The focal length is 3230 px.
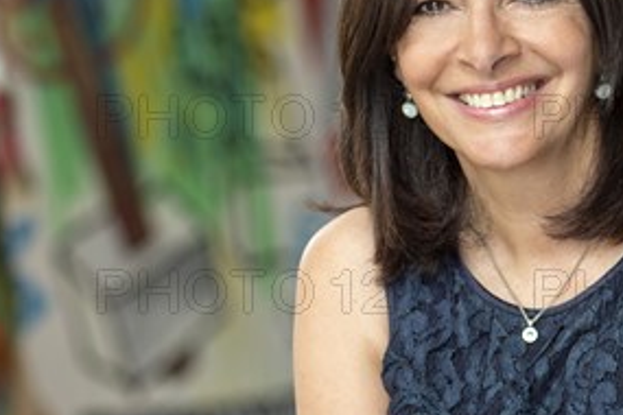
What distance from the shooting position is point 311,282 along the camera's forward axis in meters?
3.14

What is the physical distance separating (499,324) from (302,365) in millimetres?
197

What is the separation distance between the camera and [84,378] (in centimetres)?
659

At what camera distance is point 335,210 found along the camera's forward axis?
3.26 meters

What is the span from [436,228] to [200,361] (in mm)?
3716

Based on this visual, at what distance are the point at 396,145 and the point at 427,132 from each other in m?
0.03

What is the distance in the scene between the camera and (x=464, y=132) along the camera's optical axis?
2976 millimetres

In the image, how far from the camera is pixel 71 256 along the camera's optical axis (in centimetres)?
656

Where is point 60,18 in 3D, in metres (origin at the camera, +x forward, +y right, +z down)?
(6.57, -0.51, -0.39)

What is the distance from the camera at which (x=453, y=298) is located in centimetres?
312

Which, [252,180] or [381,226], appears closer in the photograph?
[381,226]

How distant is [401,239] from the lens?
3140 millimetres

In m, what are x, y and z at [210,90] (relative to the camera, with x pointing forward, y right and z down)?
(6.92, -0.22, -0.25)

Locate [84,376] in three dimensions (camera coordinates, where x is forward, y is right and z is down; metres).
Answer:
(6.59, -0.46, 0.35)

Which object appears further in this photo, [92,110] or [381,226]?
[92,110]

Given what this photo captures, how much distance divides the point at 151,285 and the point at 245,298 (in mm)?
287

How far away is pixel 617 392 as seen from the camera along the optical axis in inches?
116

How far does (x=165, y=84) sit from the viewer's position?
22.3 ft

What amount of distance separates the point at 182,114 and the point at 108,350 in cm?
55

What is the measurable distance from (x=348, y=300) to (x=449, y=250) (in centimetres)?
11

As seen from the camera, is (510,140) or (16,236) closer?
(510,140)
